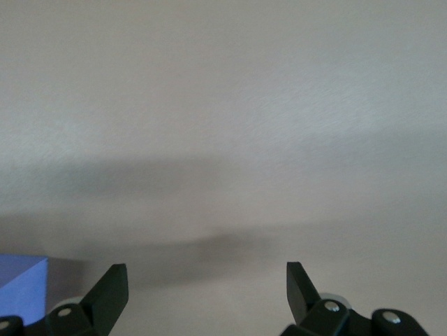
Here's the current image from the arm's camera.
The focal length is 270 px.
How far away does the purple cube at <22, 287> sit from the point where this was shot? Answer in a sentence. The purple cube at <22, 287> is at a depth of 19.8 cm.
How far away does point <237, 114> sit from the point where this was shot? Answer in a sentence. Point <237, 114> is at a depth of 21.8 cm.
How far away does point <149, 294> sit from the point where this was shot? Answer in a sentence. Point <149, 294> is at a depth of 22.7 cm.
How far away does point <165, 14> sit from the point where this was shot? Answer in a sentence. Point <165, 14> is at a depth of 21.1 cm.
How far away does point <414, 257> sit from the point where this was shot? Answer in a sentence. Point <414, 257> is at a depth of 23.5 cm.
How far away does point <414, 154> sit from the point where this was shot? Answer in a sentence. Point <414, 154> is at a depth of 22.8 cm.
